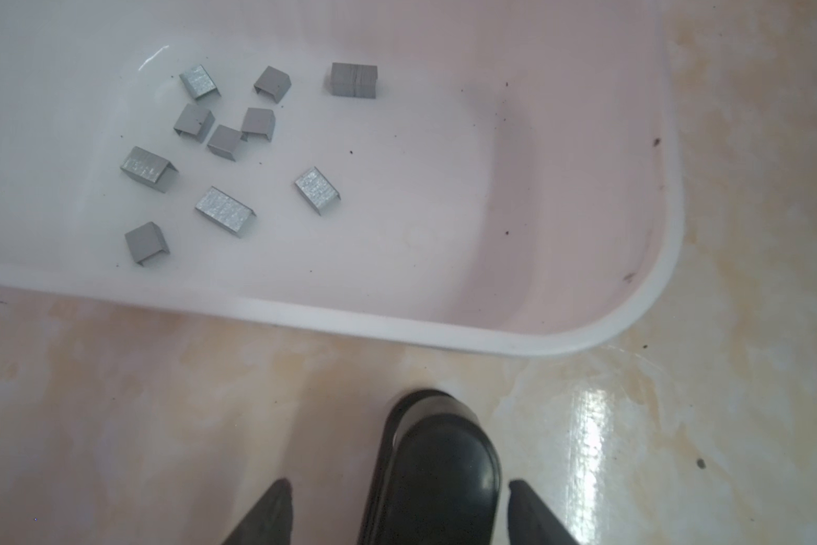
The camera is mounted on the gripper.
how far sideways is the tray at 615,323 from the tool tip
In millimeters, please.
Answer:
58 mm right, more or less.
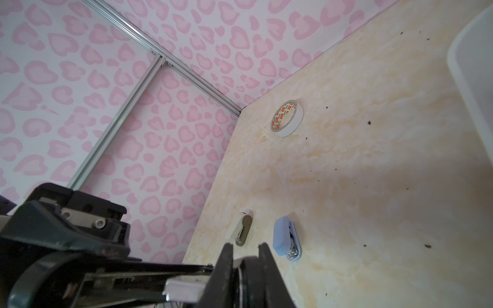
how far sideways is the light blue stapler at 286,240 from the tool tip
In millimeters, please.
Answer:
65 mm right, more or less.
